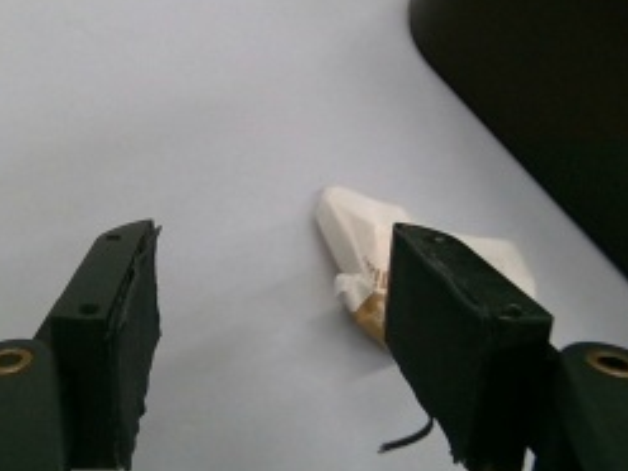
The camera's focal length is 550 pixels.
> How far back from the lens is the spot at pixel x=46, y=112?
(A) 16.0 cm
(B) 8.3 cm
A
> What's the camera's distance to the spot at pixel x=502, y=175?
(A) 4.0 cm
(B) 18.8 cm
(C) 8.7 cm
B
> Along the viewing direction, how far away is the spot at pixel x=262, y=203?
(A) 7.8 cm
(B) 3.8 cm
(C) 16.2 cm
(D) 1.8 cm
C
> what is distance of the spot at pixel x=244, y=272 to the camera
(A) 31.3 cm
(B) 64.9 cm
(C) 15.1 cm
C
